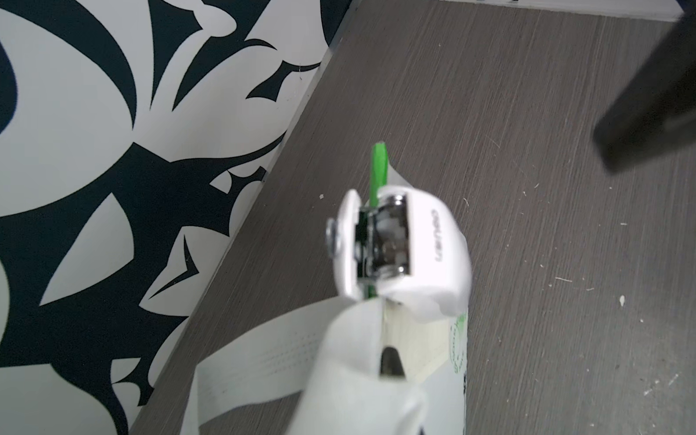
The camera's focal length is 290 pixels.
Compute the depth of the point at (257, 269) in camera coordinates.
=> approximately 45 cm
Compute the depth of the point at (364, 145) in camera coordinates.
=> approximately 46 cm
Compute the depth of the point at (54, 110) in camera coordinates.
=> approximately 28 cm
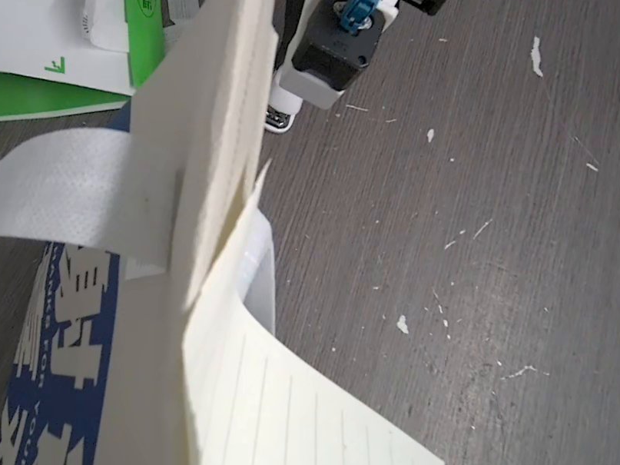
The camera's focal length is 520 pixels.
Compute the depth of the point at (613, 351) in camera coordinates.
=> approximately 40 cm
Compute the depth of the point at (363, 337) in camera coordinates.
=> approximately 36 cm
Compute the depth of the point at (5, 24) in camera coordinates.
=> approximately 30 cm
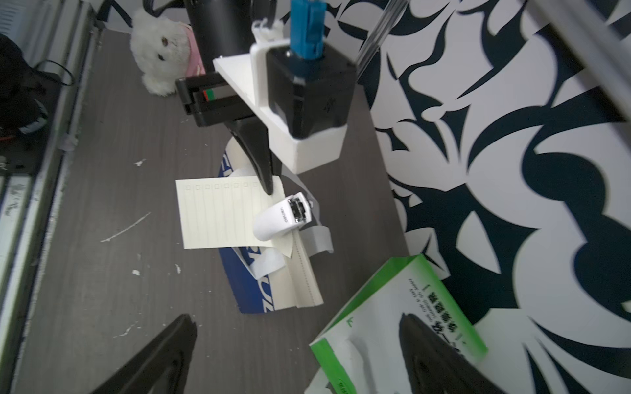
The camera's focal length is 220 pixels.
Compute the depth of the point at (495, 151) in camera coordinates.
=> approximately 42 cm
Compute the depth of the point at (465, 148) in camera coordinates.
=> approximately 46 cm
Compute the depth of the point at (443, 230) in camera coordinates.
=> approximately 51 cm
